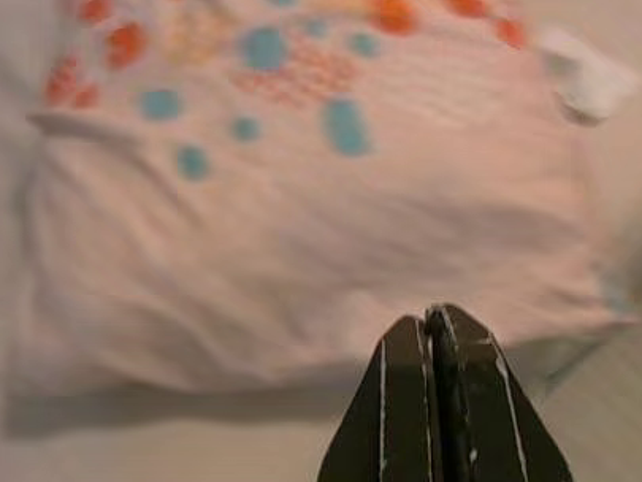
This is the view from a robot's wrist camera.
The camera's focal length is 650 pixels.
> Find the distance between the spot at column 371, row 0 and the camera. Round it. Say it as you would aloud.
forty-two centimetres
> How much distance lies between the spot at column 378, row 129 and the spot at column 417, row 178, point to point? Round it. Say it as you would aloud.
four centimetres
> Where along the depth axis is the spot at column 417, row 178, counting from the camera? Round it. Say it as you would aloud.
thirty-eight centimetres
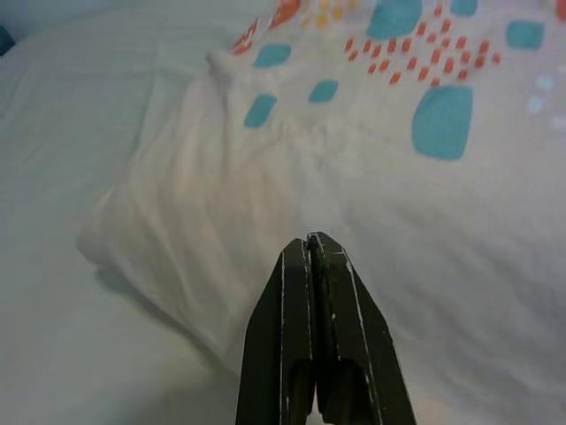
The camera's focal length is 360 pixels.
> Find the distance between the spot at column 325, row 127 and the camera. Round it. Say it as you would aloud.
sixteen centimetres
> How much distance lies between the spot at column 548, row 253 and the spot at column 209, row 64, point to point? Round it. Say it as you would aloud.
twenty-three centimetres
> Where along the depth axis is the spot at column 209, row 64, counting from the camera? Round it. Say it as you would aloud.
twenty-five centimetres
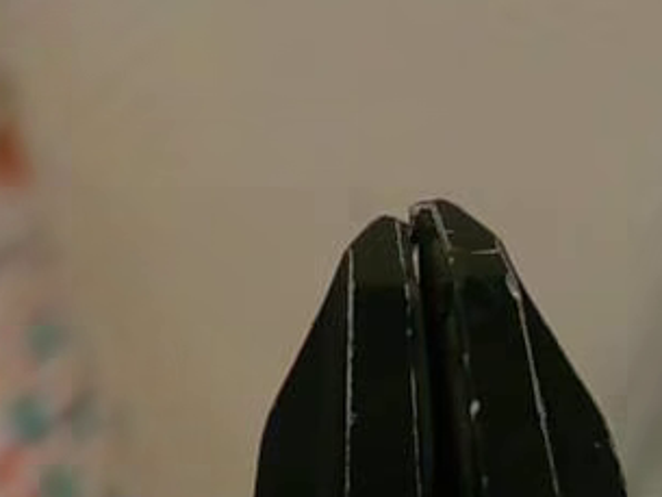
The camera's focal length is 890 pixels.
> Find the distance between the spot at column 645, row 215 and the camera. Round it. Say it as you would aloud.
forty-five centimetres
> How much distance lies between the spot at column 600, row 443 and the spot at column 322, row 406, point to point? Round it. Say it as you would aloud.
two centimetres
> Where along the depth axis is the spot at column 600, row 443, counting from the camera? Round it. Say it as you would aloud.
seven centimetres
